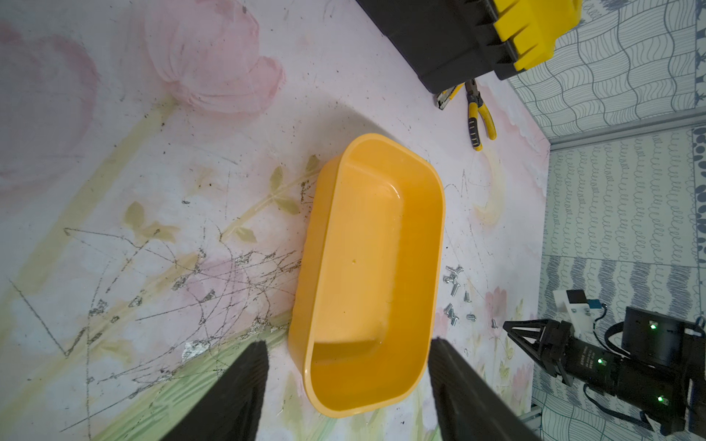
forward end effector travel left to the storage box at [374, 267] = 194mm
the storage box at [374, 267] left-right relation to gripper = right
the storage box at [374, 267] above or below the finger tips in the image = above
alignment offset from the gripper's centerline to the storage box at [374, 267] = right by 33mm and down by 112mm
